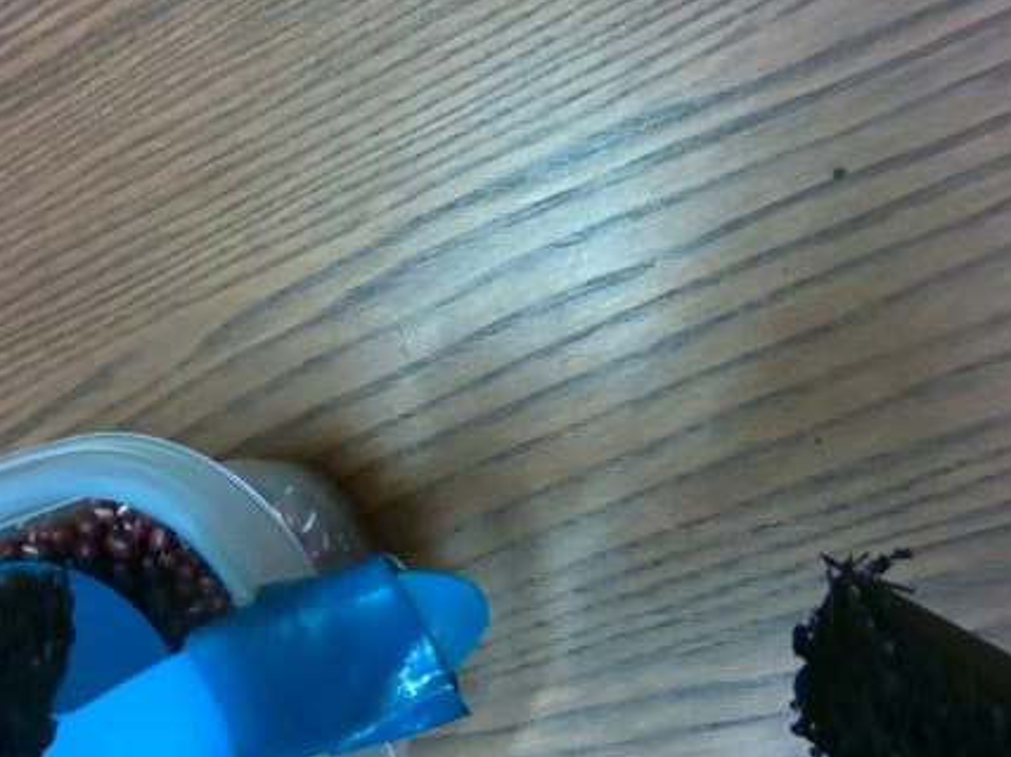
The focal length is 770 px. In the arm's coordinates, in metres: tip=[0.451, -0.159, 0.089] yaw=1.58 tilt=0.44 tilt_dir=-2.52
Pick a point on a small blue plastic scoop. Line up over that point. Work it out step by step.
Small blue plastic scoop: pixel (316, 675)
Spot straight below the gripper: (550, 448)
Error right in the picture ≈ -0.023 m
Error up in the picture ≈ -0.018 m
Picture right, in the arm's axes = (cos(yaw), sin(yaw)) = (cos(1.58), sin(1.58)) = (-0.009, 1.000)
Picture up, in the arm's axes = (-sin(yaw), cos(yaw)) = (-1.000, -0.009)
Move = error right × picture right + error up × picture up = -0.023 × (-0.009, 1.000) + (-0.018) × (-1.000, -0.009) = (0.018, -0.023) m
Target = tip + move = (0.451, -0.159) + (0.018, -0.023) = (0.469, -0.182) m
Distance to move = √(0.018² + (-0.023)²) = 0.029 m
Lined up already (within 0.02 m)? 0.029 ≥ 0.02, so no
